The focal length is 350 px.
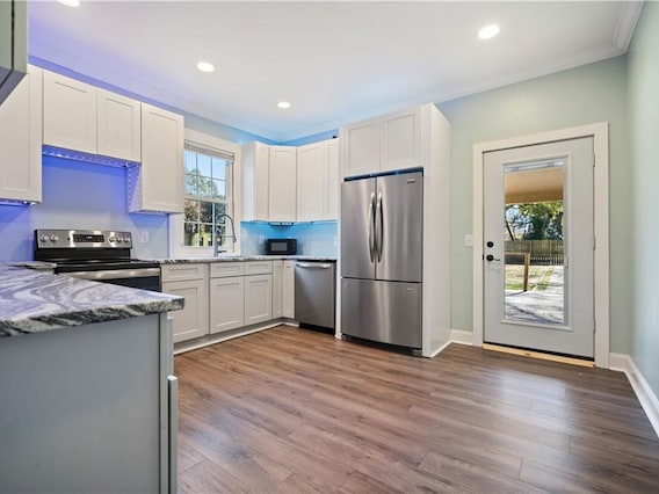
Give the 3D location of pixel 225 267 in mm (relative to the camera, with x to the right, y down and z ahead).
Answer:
(-1078, 210, 3535)

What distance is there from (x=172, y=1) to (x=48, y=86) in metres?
1.19

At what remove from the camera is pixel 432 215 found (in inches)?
126

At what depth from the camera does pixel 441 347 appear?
11.1 ft

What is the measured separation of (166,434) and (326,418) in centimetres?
131

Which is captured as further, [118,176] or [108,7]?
[118,176]

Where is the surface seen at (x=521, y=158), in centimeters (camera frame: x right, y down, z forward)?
(178, -83, 331)

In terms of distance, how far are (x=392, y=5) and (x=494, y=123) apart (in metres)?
1.68

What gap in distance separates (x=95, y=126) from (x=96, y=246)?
1.01m

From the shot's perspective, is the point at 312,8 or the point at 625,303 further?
the point at 625,303

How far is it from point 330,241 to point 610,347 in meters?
2.98

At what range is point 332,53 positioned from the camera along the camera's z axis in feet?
9.65

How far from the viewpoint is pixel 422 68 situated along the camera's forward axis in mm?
3217

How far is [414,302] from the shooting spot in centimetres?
321

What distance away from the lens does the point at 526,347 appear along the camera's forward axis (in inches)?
130

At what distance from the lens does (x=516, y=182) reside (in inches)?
132

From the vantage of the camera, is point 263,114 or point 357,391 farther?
point 263,114

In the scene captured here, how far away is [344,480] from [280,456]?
0.34m

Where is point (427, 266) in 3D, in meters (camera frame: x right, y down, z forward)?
(0.88, 0.17, 3.17)

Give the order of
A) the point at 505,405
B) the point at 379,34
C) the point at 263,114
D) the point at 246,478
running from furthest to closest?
1. the point at 263,114
2. the point at 379,34
3. the point at 505,405
4. the point at 246,478

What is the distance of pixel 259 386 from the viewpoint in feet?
7.98

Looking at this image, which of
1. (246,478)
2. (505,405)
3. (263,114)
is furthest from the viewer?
(263,114)

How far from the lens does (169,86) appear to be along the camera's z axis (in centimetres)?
341
